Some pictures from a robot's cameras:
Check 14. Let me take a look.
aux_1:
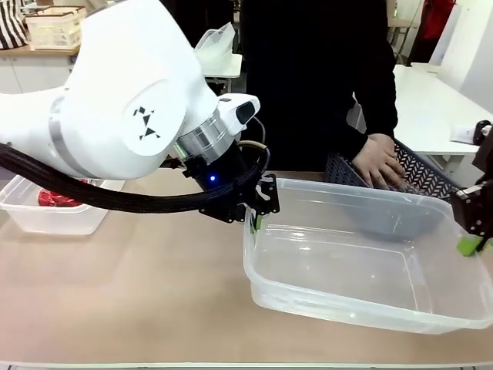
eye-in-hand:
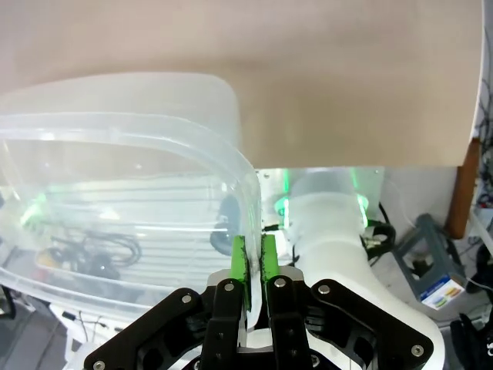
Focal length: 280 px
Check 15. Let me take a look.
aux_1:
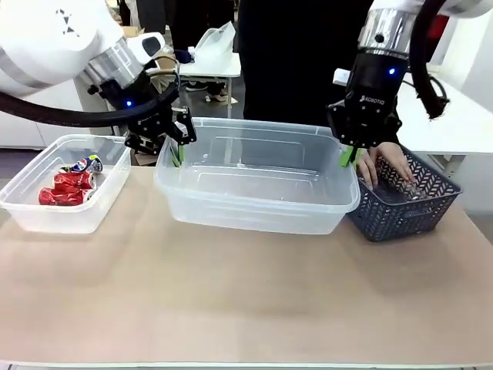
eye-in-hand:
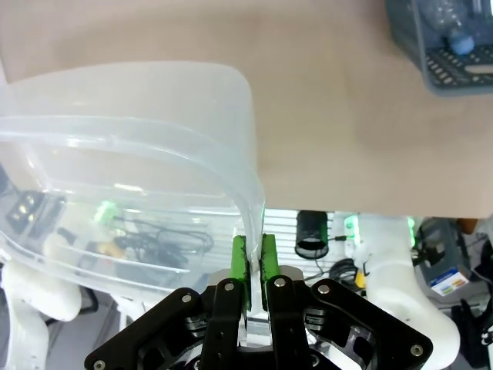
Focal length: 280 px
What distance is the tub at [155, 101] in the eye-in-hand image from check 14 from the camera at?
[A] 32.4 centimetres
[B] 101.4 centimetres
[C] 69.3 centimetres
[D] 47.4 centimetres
[A] 32.4 centimetres
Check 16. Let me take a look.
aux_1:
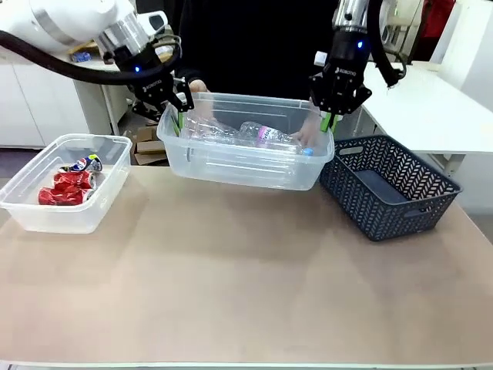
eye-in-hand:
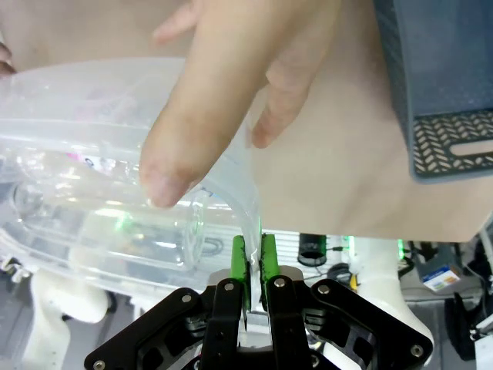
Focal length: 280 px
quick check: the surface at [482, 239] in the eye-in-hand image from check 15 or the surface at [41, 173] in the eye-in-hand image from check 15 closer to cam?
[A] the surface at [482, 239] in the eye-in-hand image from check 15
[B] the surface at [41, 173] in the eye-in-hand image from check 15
[B] the surface at [41, 173] in the eye-in-hand image from check 15
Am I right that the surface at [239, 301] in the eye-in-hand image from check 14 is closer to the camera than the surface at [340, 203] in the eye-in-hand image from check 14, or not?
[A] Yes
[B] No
[A] Yes
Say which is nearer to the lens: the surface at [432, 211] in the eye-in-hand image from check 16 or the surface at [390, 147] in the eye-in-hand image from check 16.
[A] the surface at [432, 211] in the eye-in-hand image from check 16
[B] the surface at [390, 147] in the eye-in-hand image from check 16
[B] the surface at [390, 147] in the eye-in-hand image from check 16
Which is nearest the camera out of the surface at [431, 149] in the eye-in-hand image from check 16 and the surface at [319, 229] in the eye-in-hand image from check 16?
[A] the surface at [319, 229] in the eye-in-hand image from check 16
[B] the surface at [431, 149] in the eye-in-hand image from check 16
[B] the surface at [431, 149] in the eye-in-hand image from check 16
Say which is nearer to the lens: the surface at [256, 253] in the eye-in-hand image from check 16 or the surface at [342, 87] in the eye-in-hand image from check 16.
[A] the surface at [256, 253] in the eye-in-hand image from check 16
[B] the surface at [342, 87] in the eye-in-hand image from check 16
[A] the surface at [256, 253] in the eye-in-hand image from check 16
